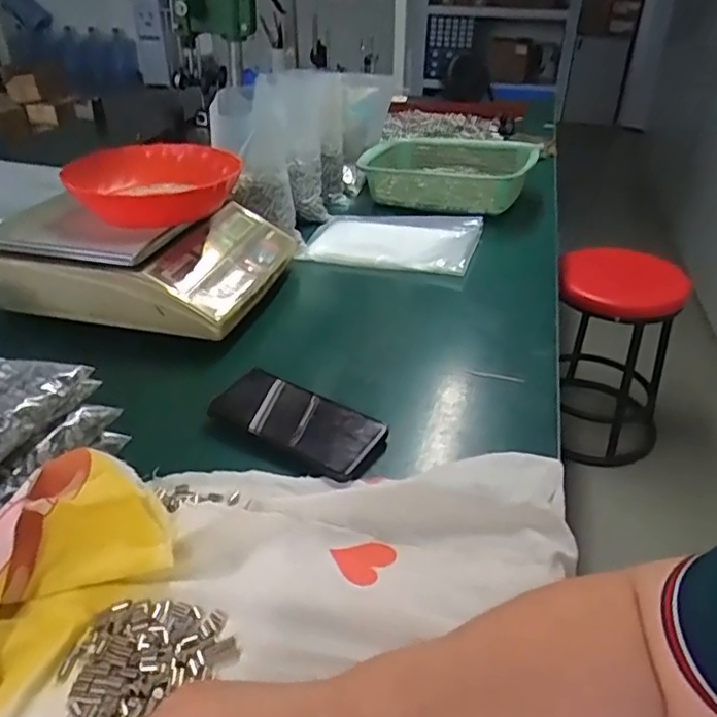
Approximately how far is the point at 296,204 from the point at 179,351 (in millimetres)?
383

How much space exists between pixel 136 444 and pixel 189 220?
0.290m

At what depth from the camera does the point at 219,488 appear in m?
0.525

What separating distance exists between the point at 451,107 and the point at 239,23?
544 millimetres

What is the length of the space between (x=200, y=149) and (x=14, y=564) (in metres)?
0.588

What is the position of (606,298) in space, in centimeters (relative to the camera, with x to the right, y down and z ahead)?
(57.2, -13.9, 144.5)

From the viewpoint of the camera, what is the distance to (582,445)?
5.306 feet

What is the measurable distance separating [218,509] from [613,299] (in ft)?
4.031

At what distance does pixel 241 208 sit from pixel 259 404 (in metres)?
0.372

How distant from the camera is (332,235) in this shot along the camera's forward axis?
99.3 centimetres

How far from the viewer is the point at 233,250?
0.813 metres

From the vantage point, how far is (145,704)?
368 millimetres

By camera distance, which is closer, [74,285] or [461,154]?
[74,285]

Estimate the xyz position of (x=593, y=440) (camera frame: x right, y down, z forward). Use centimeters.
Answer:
(61.2, 21.3, 162.8)

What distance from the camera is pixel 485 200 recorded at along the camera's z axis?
999 millimetres

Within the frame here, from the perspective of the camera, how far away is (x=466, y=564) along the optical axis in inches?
17.68

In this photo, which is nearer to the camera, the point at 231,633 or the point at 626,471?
the point at 231,633

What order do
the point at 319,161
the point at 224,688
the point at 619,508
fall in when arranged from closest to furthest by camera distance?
the point at 224,688, the point at 319,161, the point at 619,508

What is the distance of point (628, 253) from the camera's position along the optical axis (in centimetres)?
155.4

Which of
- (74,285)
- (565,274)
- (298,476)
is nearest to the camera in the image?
(298,476)

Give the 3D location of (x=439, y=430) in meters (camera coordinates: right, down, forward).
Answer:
(0.076, 0.067, 0.590)

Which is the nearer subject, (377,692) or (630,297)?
(377,692)

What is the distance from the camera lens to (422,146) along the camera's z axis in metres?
1.187
